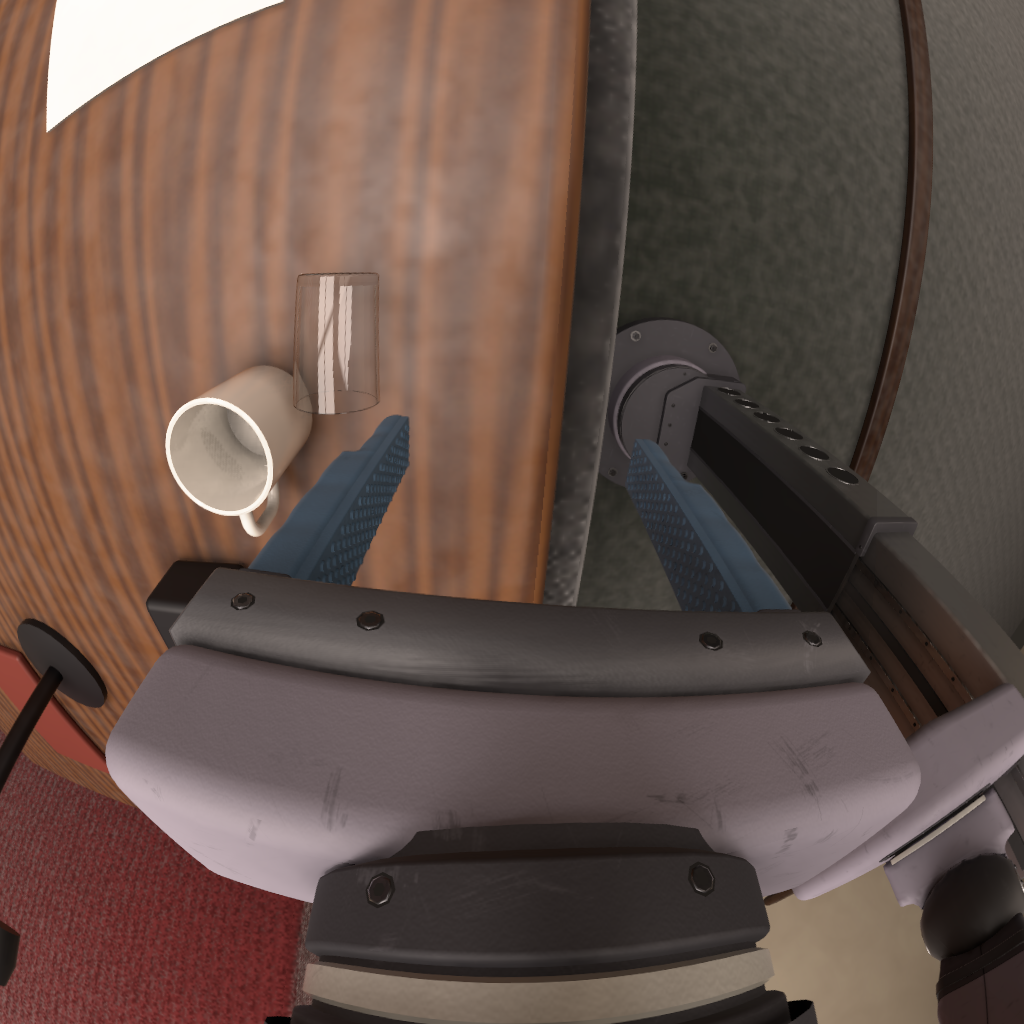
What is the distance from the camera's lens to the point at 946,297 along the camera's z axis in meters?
0.984

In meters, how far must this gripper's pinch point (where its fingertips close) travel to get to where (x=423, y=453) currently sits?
0.196

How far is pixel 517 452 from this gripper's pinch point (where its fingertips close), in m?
0.184

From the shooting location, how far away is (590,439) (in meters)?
0.474

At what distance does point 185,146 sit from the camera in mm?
223

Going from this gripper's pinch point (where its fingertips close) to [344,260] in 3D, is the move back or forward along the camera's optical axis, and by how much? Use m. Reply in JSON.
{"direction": "forward", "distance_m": 0.090}

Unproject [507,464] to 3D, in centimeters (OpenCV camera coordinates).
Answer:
(-0.4, -4.1, 39.5)

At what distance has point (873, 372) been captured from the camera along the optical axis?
114.0 cm

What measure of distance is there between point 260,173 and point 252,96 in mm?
72

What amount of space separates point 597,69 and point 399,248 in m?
0.259

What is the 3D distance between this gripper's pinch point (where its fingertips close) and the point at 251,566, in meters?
0.134

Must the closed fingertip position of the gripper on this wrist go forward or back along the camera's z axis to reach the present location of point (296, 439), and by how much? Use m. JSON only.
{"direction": "forward", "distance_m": 0.116}

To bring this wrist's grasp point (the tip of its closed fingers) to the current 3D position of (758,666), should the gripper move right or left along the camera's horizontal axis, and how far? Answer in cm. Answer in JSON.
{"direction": "right", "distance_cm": 3.9}

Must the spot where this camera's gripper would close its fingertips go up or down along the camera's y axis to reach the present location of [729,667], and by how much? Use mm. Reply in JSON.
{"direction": "down", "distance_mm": 54}

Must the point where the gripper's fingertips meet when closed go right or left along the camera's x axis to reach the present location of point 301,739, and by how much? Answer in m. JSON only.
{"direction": "left", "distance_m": 0.031}

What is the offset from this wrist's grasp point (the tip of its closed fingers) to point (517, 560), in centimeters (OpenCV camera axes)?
(0.1, 7.5, 24.2)

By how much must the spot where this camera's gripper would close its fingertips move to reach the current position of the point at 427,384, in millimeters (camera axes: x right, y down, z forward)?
(-71, -73, 147)

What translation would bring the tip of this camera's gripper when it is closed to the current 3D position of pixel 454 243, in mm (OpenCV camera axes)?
(-46, -168, 91)

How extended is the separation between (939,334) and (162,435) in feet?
6.725

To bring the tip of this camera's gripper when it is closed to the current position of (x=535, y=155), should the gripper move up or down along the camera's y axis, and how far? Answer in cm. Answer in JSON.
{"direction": "up", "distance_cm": 22.8}
